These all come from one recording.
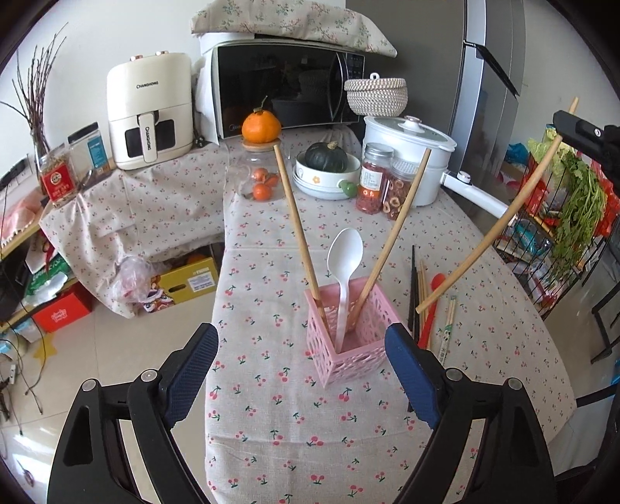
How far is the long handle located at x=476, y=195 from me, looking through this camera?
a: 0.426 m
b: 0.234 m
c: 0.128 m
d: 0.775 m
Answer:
a
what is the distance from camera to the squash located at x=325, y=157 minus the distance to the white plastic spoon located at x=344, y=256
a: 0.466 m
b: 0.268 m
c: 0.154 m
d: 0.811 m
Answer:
b
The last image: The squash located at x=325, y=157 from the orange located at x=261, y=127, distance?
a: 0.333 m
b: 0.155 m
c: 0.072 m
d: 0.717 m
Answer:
b
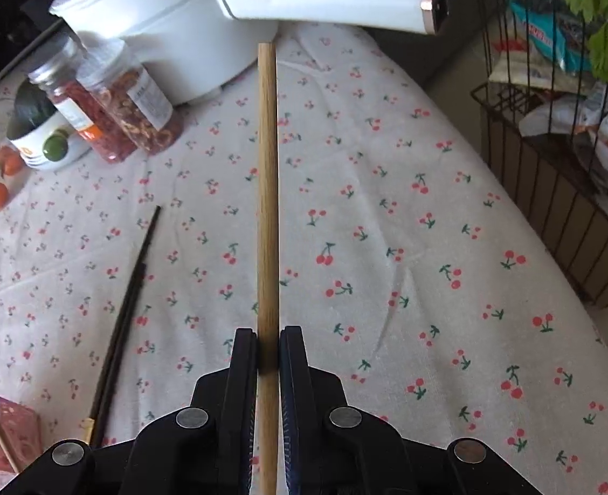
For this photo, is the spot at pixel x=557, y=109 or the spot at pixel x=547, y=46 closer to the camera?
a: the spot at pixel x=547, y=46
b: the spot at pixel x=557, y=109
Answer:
a
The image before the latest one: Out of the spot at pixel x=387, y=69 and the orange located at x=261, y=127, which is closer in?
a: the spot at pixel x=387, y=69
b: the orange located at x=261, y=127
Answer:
b
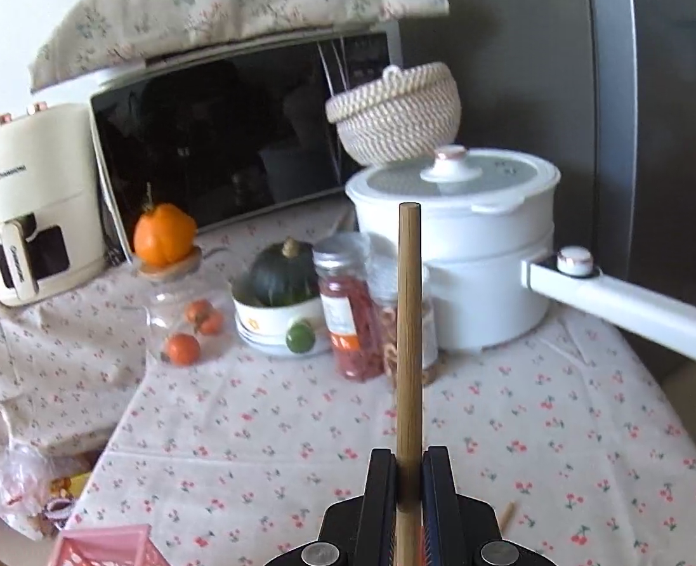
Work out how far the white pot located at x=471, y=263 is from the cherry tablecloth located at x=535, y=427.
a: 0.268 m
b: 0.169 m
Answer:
b
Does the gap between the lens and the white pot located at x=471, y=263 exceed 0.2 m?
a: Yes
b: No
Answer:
a
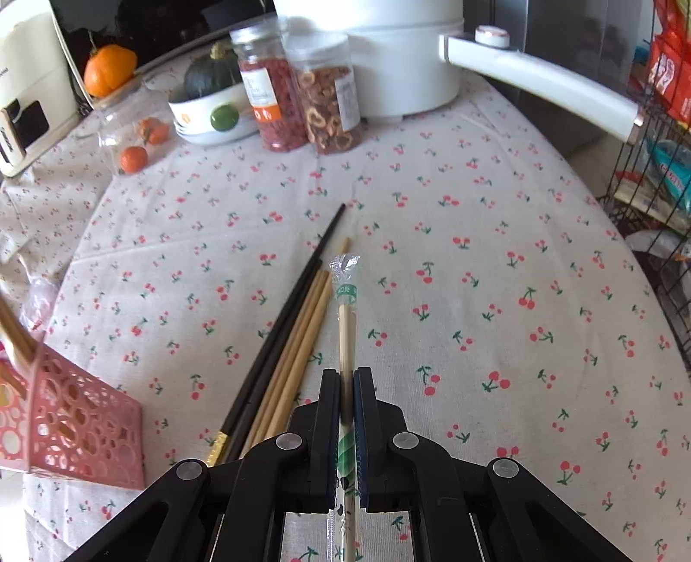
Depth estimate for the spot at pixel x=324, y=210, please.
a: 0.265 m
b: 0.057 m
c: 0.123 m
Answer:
a
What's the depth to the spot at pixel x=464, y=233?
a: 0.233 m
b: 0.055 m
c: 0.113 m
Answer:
a
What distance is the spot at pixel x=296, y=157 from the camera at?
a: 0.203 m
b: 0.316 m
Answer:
b
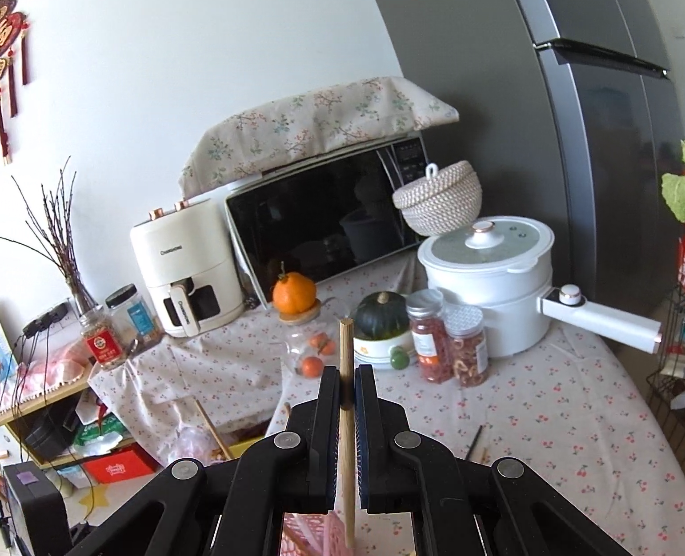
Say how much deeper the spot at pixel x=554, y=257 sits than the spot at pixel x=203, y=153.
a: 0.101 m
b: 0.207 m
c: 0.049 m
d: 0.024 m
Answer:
a
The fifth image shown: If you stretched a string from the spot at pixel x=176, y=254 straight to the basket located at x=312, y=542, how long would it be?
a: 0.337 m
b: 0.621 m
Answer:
b
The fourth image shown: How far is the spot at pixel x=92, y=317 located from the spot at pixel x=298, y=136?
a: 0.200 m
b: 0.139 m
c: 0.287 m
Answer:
c
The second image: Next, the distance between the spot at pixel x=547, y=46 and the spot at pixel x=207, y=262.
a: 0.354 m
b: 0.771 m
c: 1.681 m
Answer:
a
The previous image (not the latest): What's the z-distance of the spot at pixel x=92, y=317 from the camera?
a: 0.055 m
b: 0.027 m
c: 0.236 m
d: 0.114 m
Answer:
c
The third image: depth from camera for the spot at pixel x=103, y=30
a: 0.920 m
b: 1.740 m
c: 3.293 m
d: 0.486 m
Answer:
d
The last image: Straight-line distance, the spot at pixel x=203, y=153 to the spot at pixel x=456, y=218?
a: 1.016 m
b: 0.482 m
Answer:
b
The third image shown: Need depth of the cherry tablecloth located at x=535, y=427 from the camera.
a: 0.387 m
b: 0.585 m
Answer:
a
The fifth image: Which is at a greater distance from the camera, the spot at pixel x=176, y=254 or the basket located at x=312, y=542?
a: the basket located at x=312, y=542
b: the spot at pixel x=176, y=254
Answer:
b
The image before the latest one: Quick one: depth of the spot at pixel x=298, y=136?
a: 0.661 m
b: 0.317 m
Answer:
b
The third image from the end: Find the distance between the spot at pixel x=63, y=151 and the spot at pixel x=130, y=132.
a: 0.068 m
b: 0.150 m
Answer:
b
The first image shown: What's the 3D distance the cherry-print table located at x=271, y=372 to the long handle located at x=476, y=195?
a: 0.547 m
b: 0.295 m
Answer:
a
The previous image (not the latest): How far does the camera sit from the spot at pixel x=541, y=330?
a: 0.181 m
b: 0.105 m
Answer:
a
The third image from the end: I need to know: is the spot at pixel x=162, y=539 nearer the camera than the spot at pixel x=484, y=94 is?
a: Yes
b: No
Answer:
a
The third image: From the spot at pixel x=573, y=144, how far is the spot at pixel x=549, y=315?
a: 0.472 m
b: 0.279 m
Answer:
b
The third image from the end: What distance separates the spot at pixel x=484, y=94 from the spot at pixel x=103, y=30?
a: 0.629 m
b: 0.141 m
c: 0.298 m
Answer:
a
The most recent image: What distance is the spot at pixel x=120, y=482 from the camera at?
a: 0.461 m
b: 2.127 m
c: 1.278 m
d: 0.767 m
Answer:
d
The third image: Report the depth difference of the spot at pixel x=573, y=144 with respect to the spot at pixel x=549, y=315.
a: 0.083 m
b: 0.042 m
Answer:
a
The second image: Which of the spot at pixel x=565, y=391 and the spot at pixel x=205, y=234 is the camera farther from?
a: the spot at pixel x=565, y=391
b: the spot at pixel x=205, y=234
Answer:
b
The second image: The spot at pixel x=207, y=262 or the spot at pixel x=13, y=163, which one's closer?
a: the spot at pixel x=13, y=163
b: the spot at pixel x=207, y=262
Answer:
b
